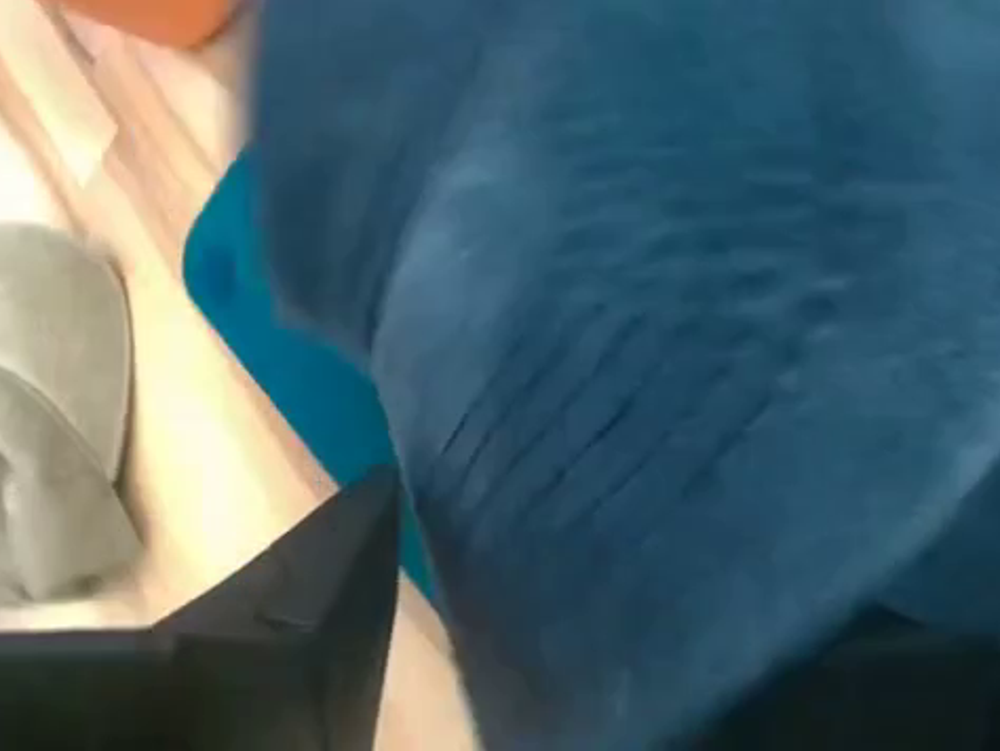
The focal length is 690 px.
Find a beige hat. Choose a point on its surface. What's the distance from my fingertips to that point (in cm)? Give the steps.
Where the fingertips would meet: pixel (500, 492), depth: about 10.9 cm
Beige hat: pixel (32, 347), depth: about 33.6 cm
Forward = object depth - fingertip depth = 33.6 - 10.9 = 22.7 cm
Right of the fingertips: about -20.8 cm
Down from the fingertips: about -3.3 cm
Straight-line distance = sqrt(forward^2 + right^2 + down^2) = sqrt(22.7^2 + (-20.8)^2 + (-3.3)^2) = 31.0 cm
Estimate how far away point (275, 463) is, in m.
0.291
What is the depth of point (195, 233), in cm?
22.7
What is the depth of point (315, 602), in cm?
6.2
